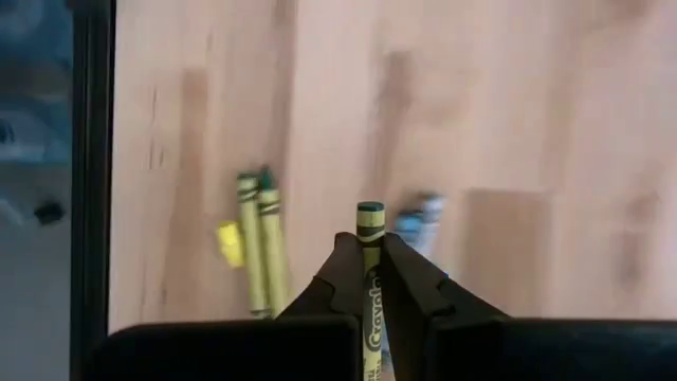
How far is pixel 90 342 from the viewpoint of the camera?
7.18 inches

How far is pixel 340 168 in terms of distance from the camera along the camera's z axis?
167 mm

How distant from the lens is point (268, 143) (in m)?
0.169

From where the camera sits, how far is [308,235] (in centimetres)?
17.0

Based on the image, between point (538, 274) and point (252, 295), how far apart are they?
14.0 cm

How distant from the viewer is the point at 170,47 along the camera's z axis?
0.169 metres

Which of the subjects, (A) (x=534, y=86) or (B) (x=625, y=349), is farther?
(A) (x=534, y=86)

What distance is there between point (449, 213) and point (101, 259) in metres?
0.181

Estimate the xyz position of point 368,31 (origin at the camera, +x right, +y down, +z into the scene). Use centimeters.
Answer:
(1.1, -7.5, 16.2)

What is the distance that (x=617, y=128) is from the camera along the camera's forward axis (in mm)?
156

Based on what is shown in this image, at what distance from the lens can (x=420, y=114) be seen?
0.162m

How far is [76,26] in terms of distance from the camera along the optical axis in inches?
6.73

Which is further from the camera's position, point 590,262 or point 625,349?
point 590,262

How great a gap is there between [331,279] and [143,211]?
14.4 centimetres

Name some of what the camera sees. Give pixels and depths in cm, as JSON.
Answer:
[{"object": "yellow-green crayon", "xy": [369, 229], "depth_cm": 9.9}]

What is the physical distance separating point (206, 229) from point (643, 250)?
0.210 meters

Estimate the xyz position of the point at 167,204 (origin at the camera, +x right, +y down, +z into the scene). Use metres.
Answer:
(-0.091, 0.007, 0.174)
